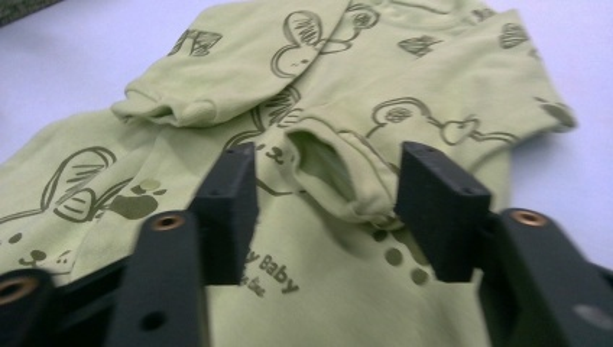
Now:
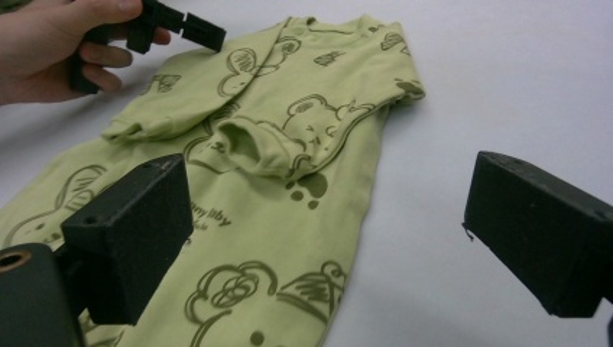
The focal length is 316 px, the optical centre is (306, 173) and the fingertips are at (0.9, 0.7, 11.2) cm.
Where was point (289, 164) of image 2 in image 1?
[391, 209]
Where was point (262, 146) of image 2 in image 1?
[358, 179]
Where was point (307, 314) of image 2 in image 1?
out of view
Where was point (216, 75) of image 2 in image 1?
[269, 44]
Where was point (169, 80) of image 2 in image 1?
[207, 39]
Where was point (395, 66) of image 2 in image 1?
[527, 76]
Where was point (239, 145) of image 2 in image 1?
[308, 159]
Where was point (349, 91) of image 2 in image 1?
[458, 101]
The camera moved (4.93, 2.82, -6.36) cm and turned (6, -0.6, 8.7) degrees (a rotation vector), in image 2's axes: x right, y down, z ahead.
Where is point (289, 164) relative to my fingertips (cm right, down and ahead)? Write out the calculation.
Match in image 1: (391, 209)
Lens distortion: small
With the camera's turn undone = (391, 209) rotated by (-6, 0.6, -8.7) degrees = (403, 229)
Parallax in x = 403 − 289 = 114 px
Pixels from centre = 403 − 306 = 97 px
Depth = (focal length × move right − pixels from centre × move ahead) ÷ parallax = (316 × 4.93 − 97 × (-6.36)) ÷ 114 = (1557.88 − (-616.92)) ÷ 114 = 2174.8 ÷ 114 = 19.1 cm
Right of the camera = (x − centre x) × depth ÷ focal length = (289 − 306) × 19.1 ÷ 316 = -1.0 cm
Down from the camera = (y − centre y) × depth ÷ focal length = (164 − 173) × 19.1 ÷ 316 = -0.5 cm
Offset = (right, down, depth) − fingertips = (-1.0, -0.5, 19.1) − (0.9, 0.7, 11.2) = (-1.9, -1.2, 7.9) cm
Between the fingers? no
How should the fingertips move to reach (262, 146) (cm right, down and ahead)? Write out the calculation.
Match in image 1: (358, 179)
Lens distortion: small
With the camera's turn undone = (358, 179) rotated by (-6, 0.6, -8.7) degrees = (365, 204)
Parallax in x = 365 − 262 = 103 px
Pixels from centre = 365 − 306 = 59 px
Depth = (focal length × move right − pixels from centre × move ahead) ÷ parallax = (316 × 4.93 − 59 × (-6.36)) ÷ 103 = (1557.88 − (-375.24)) ÷ 103 = 1933.12 ÷ 103 = 18.8 cm
Right of the camera = (x − centre x) × depth ÷ focal length = (262 − 306) × 18.8 ÷ 316 = -2.6 cm
Down from the camera = (y − centre y) × depth ÷ focal length = (146 − 173) × 18.8 ÷ 316 = -1.6 cm
Offset = (right, down, depth) − fingertips = (-2.6, -1.6, 18.8) − (0.9, 0.7, 11.2) = (-3.5, -2.3, 7.6) cm
Between the fingers? no
